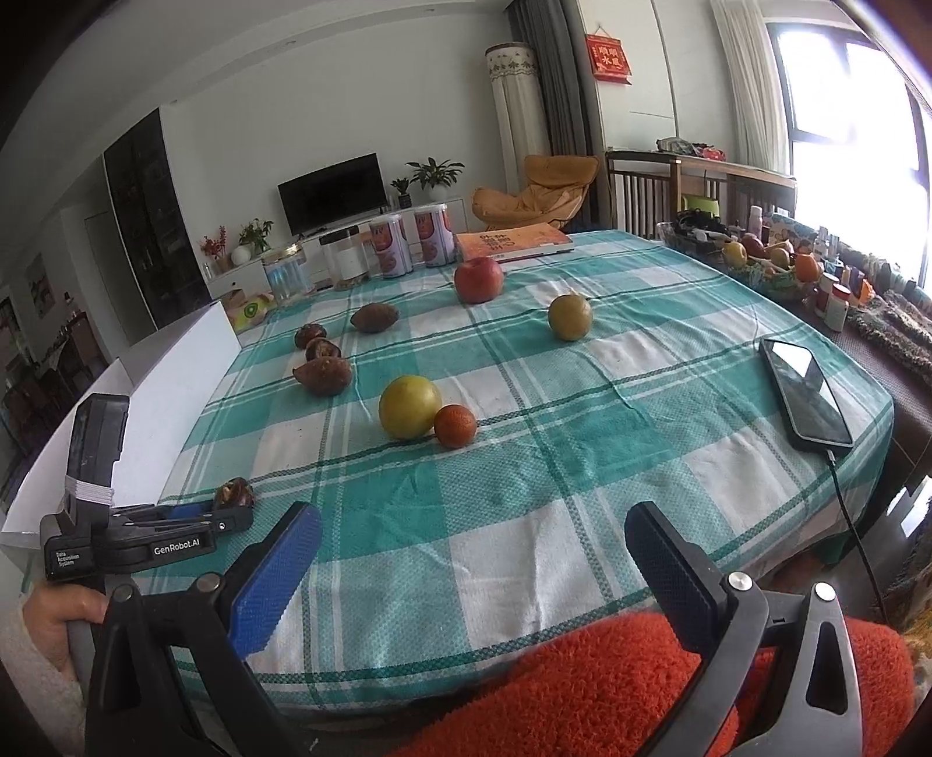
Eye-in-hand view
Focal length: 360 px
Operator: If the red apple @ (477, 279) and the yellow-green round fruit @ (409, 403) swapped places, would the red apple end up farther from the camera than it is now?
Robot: No.
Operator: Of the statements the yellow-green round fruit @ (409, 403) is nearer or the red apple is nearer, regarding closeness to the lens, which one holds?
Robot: The yellow-green round fruit is nearer.
